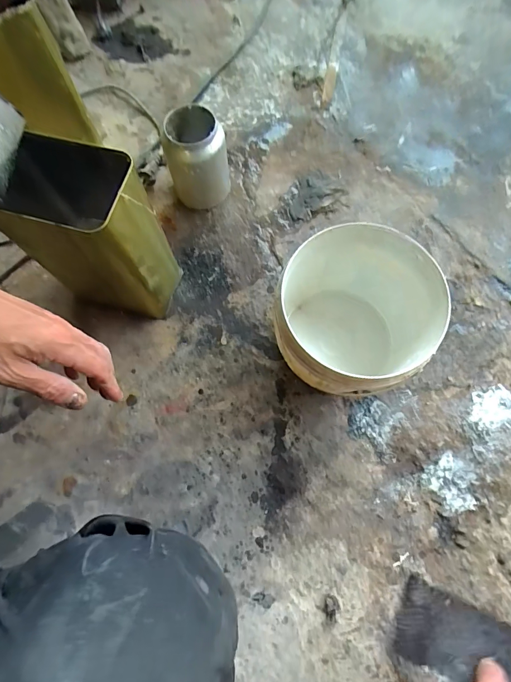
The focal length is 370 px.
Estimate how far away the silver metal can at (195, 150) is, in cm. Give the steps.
Edge pixels: (185, 105), (207, 210)
True span: about 18.4 cm
Span in the image = sqrt((207 - 185)^2 + (210 - 105)^2) = 107 px
Depth = focal length * true span / span in the image = 370 * 18.4 / 107 = 63.6 cm
